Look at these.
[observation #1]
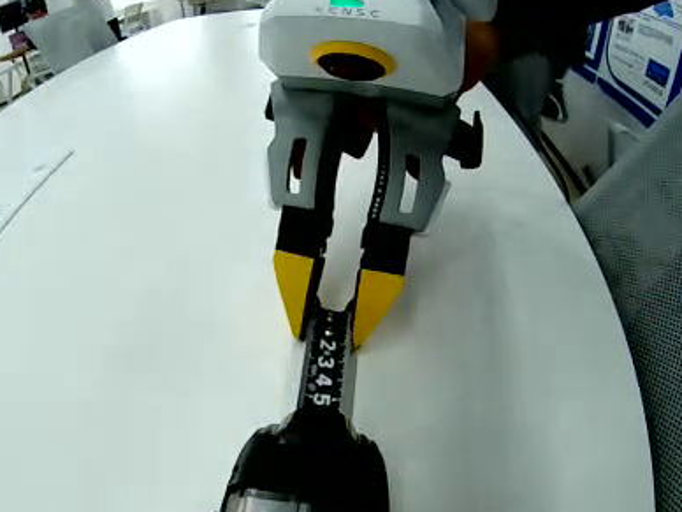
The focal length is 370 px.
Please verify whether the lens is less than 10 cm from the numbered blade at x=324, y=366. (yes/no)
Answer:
no
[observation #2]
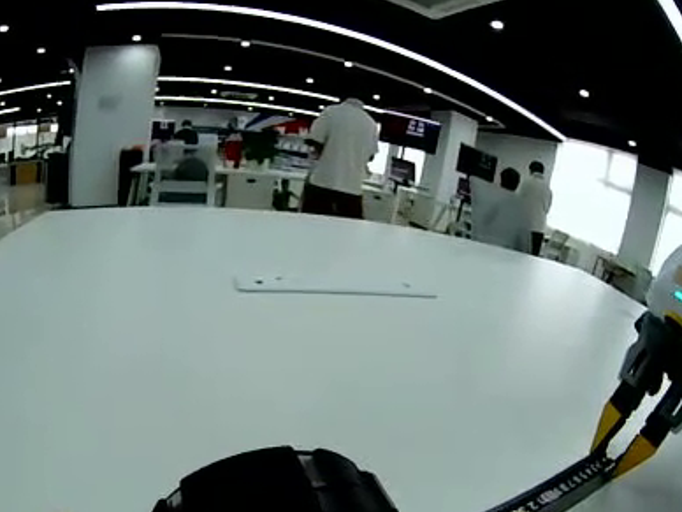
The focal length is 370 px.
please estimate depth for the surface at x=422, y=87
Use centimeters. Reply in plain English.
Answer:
Along the camera's viewing axis, the surface at x=422, y=87 is 540.6 cm out.
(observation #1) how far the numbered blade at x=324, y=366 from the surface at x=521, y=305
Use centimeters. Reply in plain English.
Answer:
The distance of the numbered blade at x=324, y=366 from the surface at x=521, y=305 is about 14.1 cm.
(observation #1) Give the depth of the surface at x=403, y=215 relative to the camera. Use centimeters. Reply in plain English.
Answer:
Along the camera's viewing axis, the surface at x=403, y=215 is 17.3 cm out.
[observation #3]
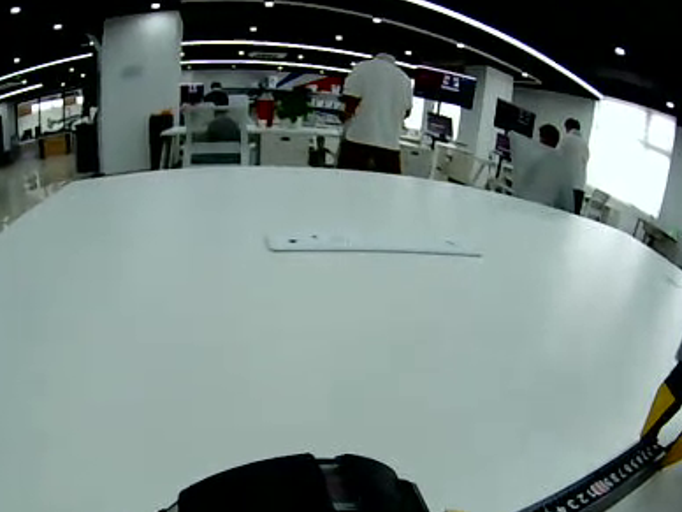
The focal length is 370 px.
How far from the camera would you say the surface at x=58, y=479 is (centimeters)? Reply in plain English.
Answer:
The distance between the lens and the surface at x=58, y=479 is 11.9 cm.
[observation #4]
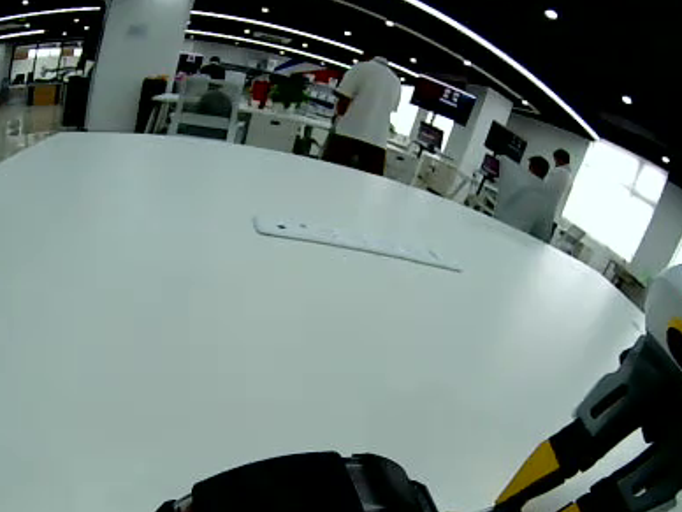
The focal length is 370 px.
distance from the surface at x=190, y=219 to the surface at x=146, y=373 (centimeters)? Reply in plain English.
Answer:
The surface at x=146, y=373 lies at a distance from the surface at x=190, y=219 of about 23.2 cm.
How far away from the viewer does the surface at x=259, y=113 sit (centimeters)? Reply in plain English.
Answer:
The depth of the surface at x=259, y=113 is 291.3 cm.
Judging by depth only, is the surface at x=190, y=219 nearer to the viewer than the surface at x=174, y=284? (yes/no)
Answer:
no
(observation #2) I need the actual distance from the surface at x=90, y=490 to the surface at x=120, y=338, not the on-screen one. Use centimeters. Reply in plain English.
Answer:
The 3D distance between the surface at x=90, y=490 and the surface at x=120, y=338 comes to 16.1 cm.
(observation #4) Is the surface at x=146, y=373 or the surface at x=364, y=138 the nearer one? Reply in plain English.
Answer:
Of the surface at x=146, y=373 and the surface at x=364, y=138, the camera is closer to the surface at x=146, y=373.
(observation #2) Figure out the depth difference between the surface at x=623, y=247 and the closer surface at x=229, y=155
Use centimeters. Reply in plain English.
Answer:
Subtracting the depth of the surface at x=229, y=155 from that of the surface at x=623, y=247 gives 67.9 cm.
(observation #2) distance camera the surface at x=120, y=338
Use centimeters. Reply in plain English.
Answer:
The surface at x=120, y=338 is at a depth of 27.0 cm.
